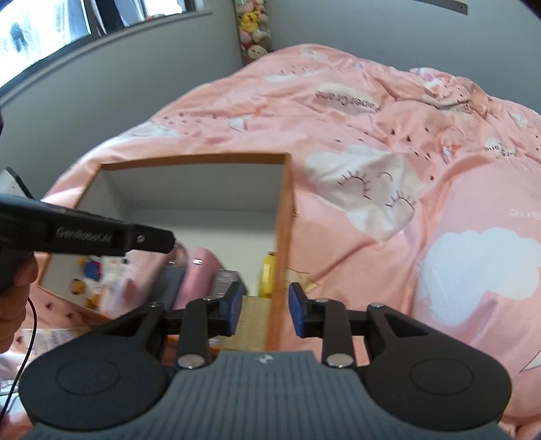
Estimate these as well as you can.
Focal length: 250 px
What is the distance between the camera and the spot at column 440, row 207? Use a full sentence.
From where the picture was taken, the spot at column 440, row 207 is about 12.4 inches away.
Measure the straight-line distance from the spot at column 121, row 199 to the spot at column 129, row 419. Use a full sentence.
The real-world distance between the spot at column 121, row 199 and the spot at column 129, row 419 is approximately 17.3 inches.
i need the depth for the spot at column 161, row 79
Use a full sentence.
The photo places the spot at column 161, row 79 at a depth of 55.2 inches.
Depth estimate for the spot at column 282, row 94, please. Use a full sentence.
The camera sees the spot at column 282, row 94 at a depth of 24.9 inches.
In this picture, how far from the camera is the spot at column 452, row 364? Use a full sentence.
From where the picture was taken, the spot at column 452, row 364 is about 1.8 inches away.
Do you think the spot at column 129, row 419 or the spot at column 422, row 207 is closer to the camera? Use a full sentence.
Of the spot at column 129, row 419 and the spot at column 422, row 207, the shallower in depth is the spot at column 129, row 419.
